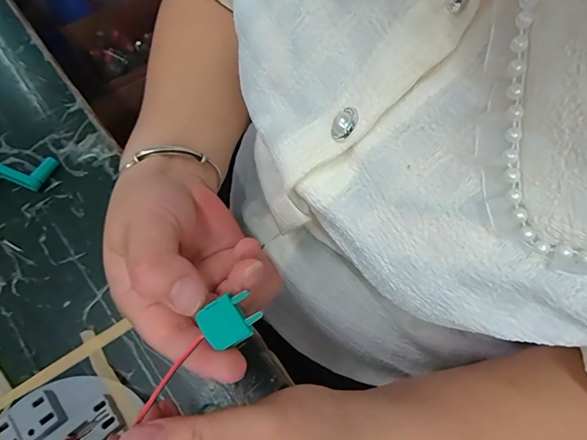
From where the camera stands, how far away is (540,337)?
0.574 feet

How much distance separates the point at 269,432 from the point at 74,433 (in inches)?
5.18

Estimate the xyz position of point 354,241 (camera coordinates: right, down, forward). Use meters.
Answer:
(0.033, 0.011, 0.211)

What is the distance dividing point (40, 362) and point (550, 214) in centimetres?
30.2

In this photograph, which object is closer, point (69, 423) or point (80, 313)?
point (69, 423)

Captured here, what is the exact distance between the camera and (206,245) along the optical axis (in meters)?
0.24

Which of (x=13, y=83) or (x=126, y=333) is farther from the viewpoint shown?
(x=13, y=83)

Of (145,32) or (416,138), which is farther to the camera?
(145,32)

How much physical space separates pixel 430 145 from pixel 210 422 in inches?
6.04

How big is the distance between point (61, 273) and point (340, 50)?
24.4cm

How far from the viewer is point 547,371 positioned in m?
0.23

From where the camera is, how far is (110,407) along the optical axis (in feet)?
0.79

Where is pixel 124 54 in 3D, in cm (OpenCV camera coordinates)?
(-45.6, -44.9, 113.9)

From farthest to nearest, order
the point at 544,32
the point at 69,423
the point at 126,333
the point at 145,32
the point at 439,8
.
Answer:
the point at 145,32 > the point at 126,333 > the point at 69,423 > the point at 439,8 > the point at 544,32

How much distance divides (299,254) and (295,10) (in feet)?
0.63

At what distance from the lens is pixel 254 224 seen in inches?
14.33

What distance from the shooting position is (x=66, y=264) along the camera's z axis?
30.3 centimetres

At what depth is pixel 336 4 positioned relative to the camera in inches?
7.80

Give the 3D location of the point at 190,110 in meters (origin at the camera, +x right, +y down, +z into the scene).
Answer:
(-0.072, -0.078, 0.292)

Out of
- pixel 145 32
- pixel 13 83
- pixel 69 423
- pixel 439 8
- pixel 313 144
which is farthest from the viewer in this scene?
pixel 145 32

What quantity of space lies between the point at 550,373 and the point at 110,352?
0.28 meters

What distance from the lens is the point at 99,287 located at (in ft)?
0.97

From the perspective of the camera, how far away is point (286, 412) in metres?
0.18
